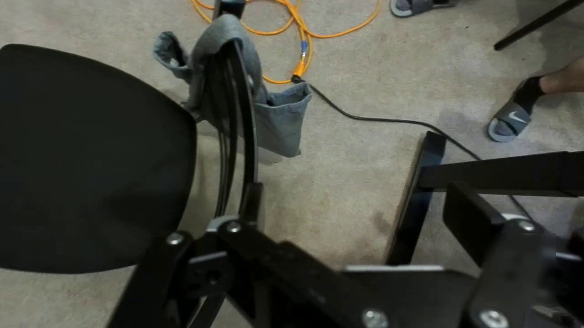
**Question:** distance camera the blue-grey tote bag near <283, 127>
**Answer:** 2.1 feet

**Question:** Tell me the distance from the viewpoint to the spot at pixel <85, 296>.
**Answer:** 3.6 feet

